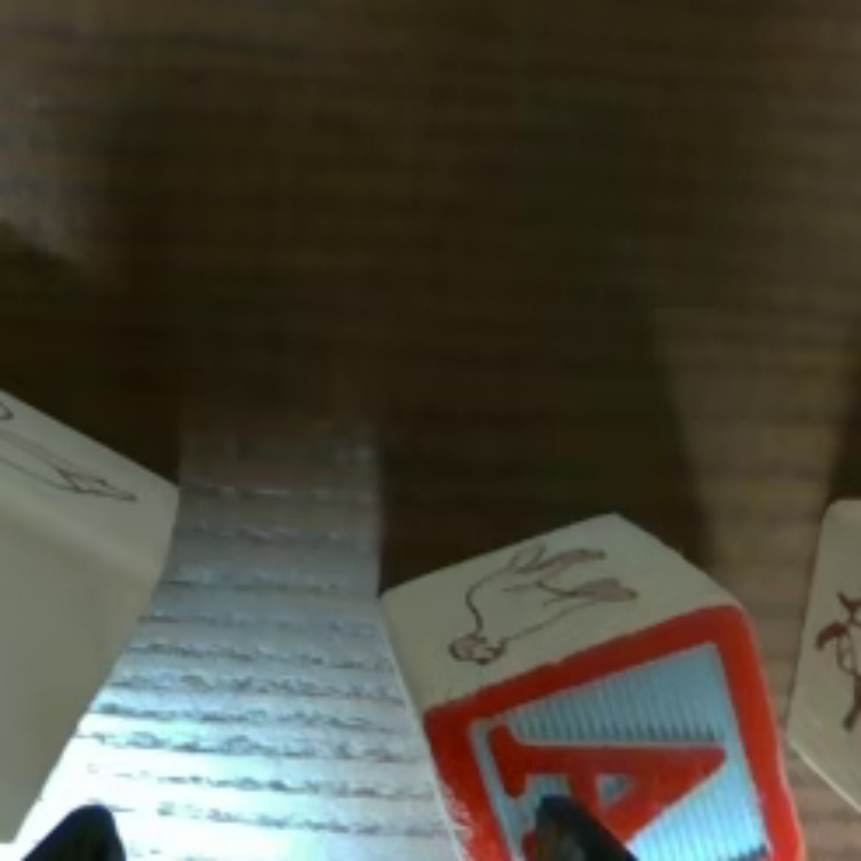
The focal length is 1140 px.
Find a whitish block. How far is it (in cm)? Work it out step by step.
Location: (572, 642)
Edges: (442, 788), (761, 681)
Span in pixels = sqrt((761 - 442)^2 + (788 - 681)^2) = 336 px
True span ≈ 2.9 cm
Depth = focal length * true span / span in pixels = 1140 * 2.9 / 336 = 9.8 cm
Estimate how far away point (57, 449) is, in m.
0.109
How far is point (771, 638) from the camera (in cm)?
13.0
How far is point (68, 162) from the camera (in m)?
0.114
